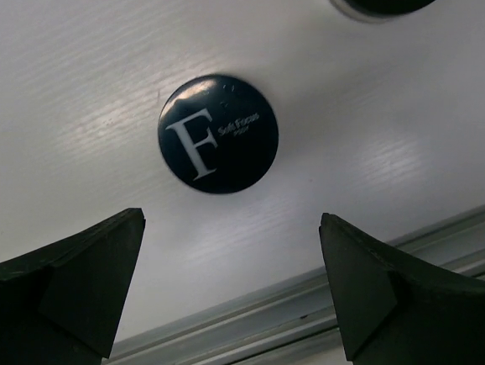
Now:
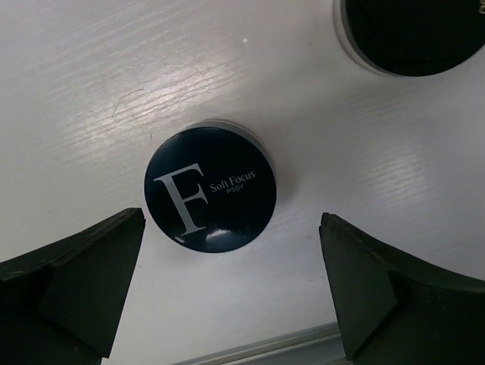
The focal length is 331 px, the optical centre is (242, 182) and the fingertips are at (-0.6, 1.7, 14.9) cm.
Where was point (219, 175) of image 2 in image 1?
[226, 119]
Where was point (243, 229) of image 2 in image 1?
[250, 169]
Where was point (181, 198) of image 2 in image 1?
[193, 143]
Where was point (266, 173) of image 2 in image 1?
[268, 114]
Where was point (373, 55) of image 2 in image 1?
out of view
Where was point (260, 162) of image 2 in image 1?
[263, 104]
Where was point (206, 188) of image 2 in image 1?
[215, 132]
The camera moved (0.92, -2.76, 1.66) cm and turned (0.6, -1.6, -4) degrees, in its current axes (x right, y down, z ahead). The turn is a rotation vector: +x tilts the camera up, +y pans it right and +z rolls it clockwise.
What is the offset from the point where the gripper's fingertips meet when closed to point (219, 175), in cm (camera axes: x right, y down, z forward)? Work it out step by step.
In image 1: (226, 119)
Lens distortion: small
With the camera's turn undone = (226, 119) rotated by (-0.6, 1.6, 4) degrees = (240, 122)
Disparity in y = 122 - 175 = -53 px
Pixels from centre = 122 - 182 = -60 px
Depth = (focal length × move down - pixels from centre × move ahead) / disparity = (331 × (-2.76) - (-60) × 1.66) / (-53) = (-913.56 - (-99.6)) / (-53) = -813.96 / (-53) = 15.4 cm
Right of the camera = (x - centre x) × depth / focal length = (219 - 242) × 15.4 / 331 = -1.1 cm
Down from the camera = (y - centre y) × depth / focal length = (175 - 182) × 15.4 / 331 = -0.3 cm
From the fingertips = (right, down, depth) - fingertips = (-1.1, -0.3, 15.4) - (-0.6, 1.7, 14.9) = (-0.5, -2.0, 0.5) cm
Is that point where the fingertips would close? no
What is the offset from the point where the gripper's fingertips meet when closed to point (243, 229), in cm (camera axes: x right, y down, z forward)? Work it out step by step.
In image 1: (250, 169)
Lens distortion: small
With the camera's turn undone = (250, 169) rotated by (-0.6, 1.6, 4) degrees = (260, 173)
Disparity in y = 173 - 229 = -56 px
Pixels from centre = 173 - 182 = -9 px
Depth = (focal length × move down - pixels from centre × move ahead) / disparity = (331 × (-2.76) - (-9) × 1.66) / (-56) = (-913.56 - (-14.94)) / (-56) = -898.62 / (-56) = 16.0 cm
Right of the camera = (x - centre x) × depth / focal length = (243 - 242) × 16.0 / 331 = 0.0 cm
Down from the camera = (y - centre y) × depth / focal length = (229 - 182) × 16.0 / 331 = 2.3 cm
From the fingertips = (right, down, depth) - fingertips = (0.0, 2.3, 16.0) - (-0.6, 1.7, 14.9) = (0.6, 0.6, 1.1) cm
Is that point where the fingertips would close? maybe
